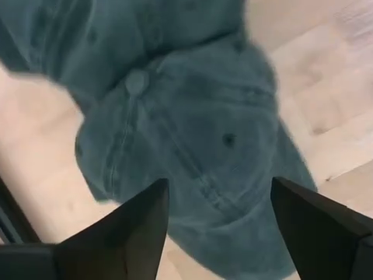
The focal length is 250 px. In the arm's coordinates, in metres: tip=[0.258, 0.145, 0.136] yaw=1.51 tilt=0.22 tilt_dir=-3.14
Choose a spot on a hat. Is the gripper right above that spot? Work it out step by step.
Hat: at (200, 148)
Spot straight below the gripper: (211, 161)
Offset right in the picture ~ -0.008 m
Offset up in the picture ~ 0.009 m
Picture right, in the arm's axes = (cos(yaw), sin(yaw)) = (cos(1.51), sin(1.51)) = (0.061, 0.998)
Picture up, in the arm's axes = (-sin(yaw), cos(yaw)) = (-0.998, 0.061)
Move = offset right * picture right + offset up * picture up = -0.008 * (0.061, 0.998) + 0.009 * (-0.998, 0.061) = (-0.009, -0.007) m
Target = tip + move = (0.258, 0.145) + (-0.009, -0.007) = (0.249, 0.138) m
Length of the move = sqrt((-0.009)**2 + (-0.007)**2) = 0.011 m
Lined up (within 0.02 m)? 0.011 < 0.02, so yes
